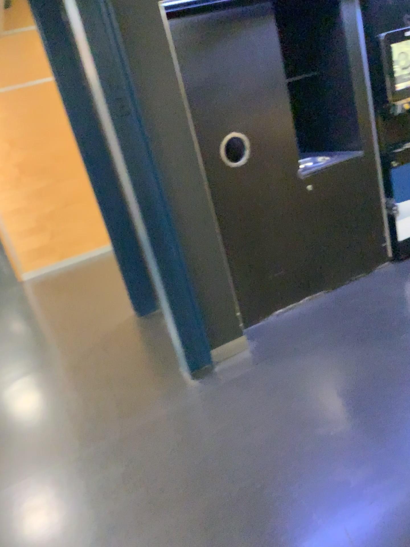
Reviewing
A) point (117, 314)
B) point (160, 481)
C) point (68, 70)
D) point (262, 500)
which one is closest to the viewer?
point (262, 500)

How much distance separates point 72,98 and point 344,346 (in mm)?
2336

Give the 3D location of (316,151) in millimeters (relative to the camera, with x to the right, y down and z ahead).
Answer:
(797, -823, 3256)

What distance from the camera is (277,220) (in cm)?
289

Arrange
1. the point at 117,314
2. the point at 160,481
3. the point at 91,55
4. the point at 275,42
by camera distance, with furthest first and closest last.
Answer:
the point at 117,314 → the point at 275,42 → the point at 91,55 → the point at 160,481

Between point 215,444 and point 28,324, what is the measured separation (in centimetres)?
261

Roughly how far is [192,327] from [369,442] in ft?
3.55

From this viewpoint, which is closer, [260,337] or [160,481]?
[160,481]

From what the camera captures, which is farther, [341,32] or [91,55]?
[341,32]

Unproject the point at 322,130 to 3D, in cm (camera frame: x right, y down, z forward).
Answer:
(85, -98, 327)

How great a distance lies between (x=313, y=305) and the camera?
299 centimetres

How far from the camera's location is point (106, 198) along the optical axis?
3311 mm

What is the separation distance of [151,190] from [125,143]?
0.26 meters

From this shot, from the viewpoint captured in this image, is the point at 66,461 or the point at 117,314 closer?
the point at 66,461

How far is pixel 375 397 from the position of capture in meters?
2.05

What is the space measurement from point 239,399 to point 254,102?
166cm

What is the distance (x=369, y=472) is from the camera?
1.69 meters

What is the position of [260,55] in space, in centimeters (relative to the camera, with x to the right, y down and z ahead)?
(32, -120, 260)

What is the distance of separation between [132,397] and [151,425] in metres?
0.31

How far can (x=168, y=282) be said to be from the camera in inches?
96.3

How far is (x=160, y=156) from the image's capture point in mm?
2287

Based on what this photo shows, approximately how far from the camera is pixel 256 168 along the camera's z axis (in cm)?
275

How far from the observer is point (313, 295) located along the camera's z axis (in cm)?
311
